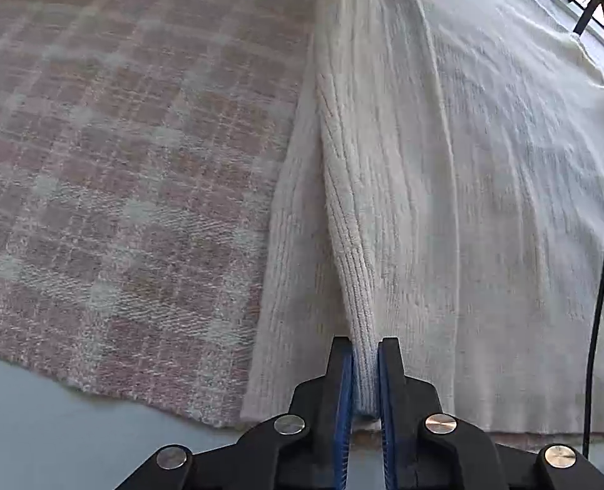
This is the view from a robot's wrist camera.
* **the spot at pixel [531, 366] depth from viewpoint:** 17 cm
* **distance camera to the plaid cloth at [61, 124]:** 15 cm
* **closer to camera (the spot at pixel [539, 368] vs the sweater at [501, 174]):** The spot at pixel [539, 368]
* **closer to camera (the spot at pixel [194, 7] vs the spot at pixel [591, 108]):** The spot at pixel [194, 7]
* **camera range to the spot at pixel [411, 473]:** 6 cm
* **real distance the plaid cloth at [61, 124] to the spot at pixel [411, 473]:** 19 cm
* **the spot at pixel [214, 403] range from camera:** 13 cm
